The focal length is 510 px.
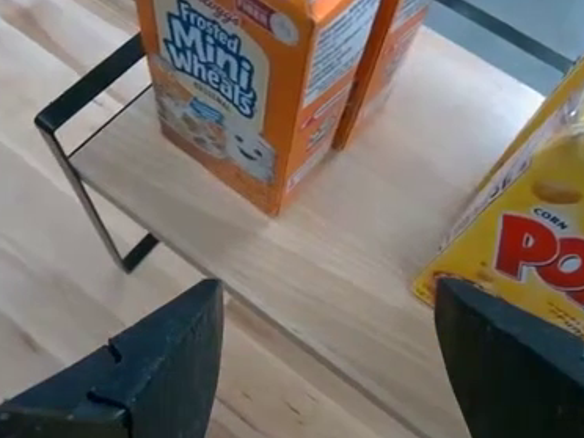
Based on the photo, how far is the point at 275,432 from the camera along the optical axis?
33.5 cm

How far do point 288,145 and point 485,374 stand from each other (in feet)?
0.377

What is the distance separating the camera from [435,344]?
0.720 feet

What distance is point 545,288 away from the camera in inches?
6.62

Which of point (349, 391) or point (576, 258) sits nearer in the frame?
point (576, 258)

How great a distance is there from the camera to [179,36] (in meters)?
0.174

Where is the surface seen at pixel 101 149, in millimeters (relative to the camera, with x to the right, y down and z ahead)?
(-92, -33, 243)

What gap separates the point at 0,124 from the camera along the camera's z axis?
41.0 centimetres

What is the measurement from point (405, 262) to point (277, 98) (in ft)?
0.357

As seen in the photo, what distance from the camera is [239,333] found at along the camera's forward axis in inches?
14.17

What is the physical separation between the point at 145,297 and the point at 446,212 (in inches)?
8.73

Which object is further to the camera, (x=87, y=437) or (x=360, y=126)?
(x=360, y=126)

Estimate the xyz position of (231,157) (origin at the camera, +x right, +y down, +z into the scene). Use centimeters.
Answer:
(-2.6, -2.6, 21.6)

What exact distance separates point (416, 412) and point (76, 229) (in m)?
0.282

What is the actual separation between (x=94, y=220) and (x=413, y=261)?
17.9cm

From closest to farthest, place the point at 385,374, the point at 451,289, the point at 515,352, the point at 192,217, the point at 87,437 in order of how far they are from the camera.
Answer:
the point at 87,437 < the point at 515,352 < the point at 451,289 < the point at 385,374 < the point at 192,217

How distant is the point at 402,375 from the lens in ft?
0.698

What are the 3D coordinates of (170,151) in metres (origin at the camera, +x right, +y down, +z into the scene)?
(-0.059, -0.033, 0.246)

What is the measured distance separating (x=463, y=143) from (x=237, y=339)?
7.88 inches

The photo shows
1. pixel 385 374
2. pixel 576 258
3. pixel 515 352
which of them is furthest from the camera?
pixel 385 374

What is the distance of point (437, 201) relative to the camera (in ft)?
0.822

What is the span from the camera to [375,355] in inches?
8.48

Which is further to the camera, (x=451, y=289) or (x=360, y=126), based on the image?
(x=360, y=126)
